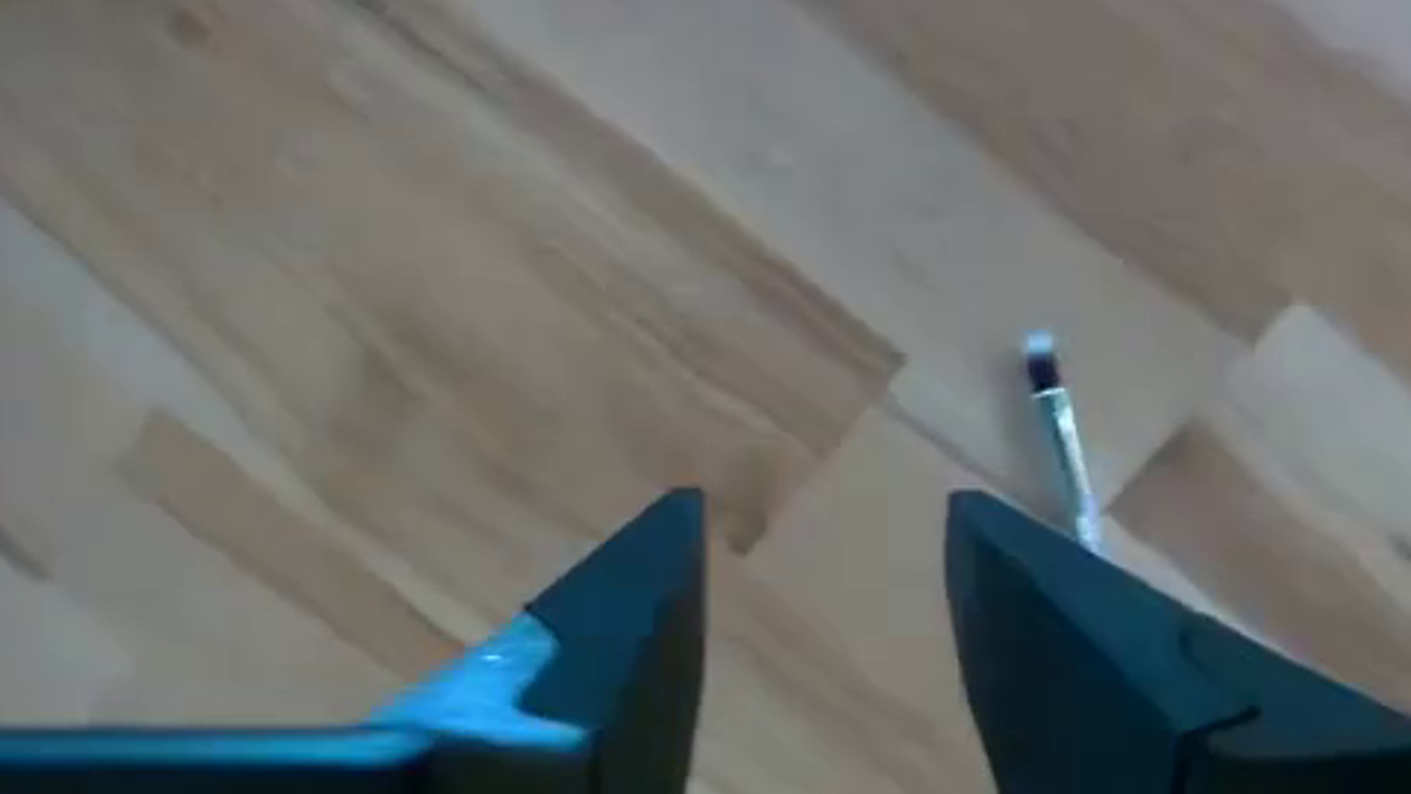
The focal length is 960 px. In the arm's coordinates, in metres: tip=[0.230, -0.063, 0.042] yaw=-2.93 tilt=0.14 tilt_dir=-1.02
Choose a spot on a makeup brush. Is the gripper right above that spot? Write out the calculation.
Makeup brush: at (1036, 351)
Where the gripper would land: (831, 431)
Gap right in the image ≈ 0.032 m
Gap up in the image ≈ 0.014 m
Image right, in the arm's axes = (cos(yaw), sin(yaw)) = (cos(-2.93), sin(-2.93)) = (-0.978, -0.210)
Image up, in the arm's axes = (-sin(yaw), cos(yaw)) = (0.210, -0.978)
Move = gap right × image right + gap up × image up = 0.032 × (-0.978, -0.210) + 0.014 × (0.210, -0.978) = (-0.028, -0.020) m
Target = tip + move = (0.230, -0.063) + (-0.028, -0.020) = (0.202, -0.083) m
Length of the move = √((-0.028)² + (-0.020)²) = 0.034 m
Lined up (within 0.02 m)? 0.034 ≥ 0.02, so no
